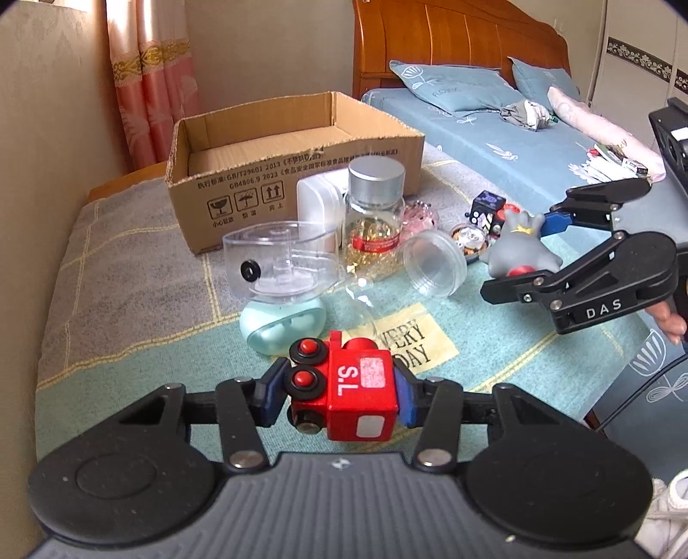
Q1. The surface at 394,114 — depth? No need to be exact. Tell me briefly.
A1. 1051 mm or so.

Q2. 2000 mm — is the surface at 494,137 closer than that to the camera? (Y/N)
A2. Y.

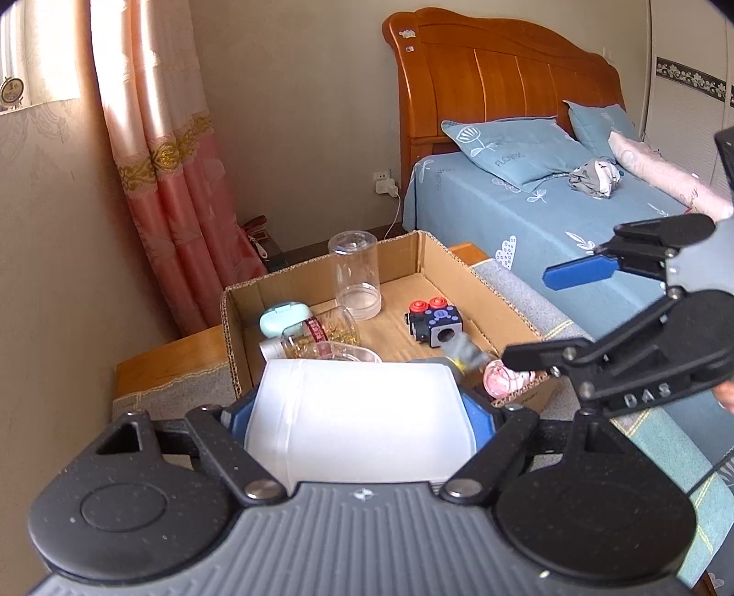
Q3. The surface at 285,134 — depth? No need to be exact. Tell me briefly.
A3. 1129 mm or so.

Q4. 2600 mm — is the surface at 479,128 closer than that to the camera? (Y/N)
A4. Y.

